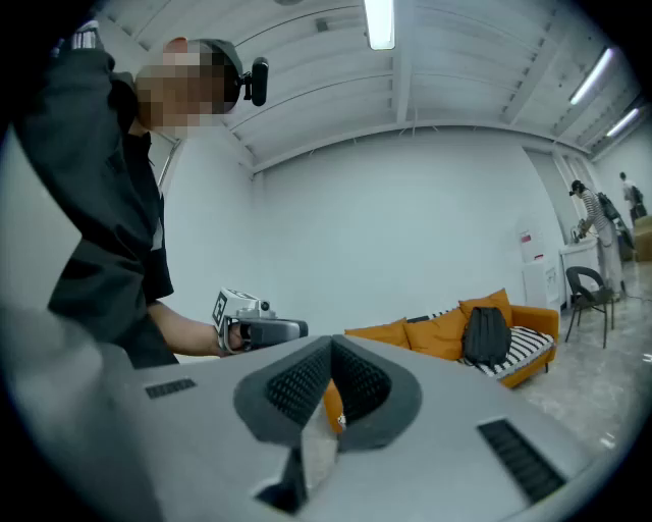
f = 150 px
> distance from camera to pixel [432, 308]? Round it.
Around 1.2 metres.
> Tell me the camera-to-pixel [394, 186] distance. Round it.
Around 1.5 metres.
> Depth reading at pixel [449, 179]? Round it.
Around 1.3 metres.
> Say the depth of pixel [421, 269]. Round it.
Around 1.3 metres.
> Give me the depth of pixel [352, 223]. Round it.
Around 1.5 metres.
